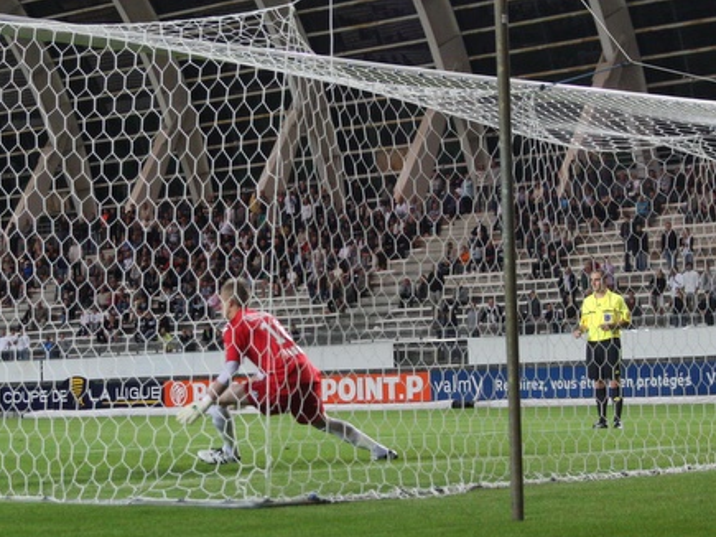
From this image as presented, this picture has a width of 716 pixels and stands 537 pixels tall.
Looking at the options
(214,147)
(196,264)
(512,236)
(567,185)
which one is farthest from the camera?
(214,147)

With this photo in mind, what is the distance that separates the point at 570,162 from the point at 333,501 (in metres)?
10.6

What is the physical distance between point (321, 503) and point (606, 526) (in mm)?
2189

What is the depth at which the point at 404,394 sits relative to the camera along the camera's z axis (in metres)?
25.7

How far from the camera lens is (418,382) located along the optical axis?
84.7 feet

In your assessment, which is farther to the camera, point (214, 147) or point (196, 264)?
point (214, 147)

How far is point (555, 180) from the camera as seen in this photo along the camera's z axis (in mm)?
19139

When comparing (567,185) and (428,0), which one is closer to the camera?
(567,185)

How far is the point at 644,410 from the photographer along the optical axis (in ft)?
70.2

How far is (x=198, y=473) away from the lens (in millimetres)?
12109

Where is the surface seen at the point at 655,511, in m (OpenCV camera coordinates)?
(1.66, 1.35, 8.43)

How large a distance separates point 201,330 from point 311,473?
38.5ft

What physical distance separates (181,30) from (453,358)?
13.0 metres

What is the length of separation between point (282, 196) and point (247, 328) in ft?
37.2

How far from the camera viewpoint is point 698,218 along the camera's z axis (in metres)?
18.5

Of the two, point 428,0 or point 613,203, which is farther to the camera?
point 428,0

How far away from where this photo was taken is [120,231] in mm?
21250

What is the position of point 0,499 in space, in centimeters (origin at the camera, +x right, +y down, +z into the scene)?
(-239, 155, 987)

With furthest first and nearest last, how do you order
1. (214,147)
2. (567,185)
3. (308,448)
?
(214,147) → (567,185) → (308,448)

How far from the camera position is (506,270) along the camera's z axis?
797 centimetres

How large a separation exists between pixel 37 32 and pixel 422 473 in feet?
14.4

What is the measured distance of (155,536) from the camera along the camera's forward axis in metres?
7.64

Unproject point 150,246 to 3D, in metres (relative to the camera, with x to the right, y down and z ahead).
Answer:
(-2.81, -0.30, 20.08)
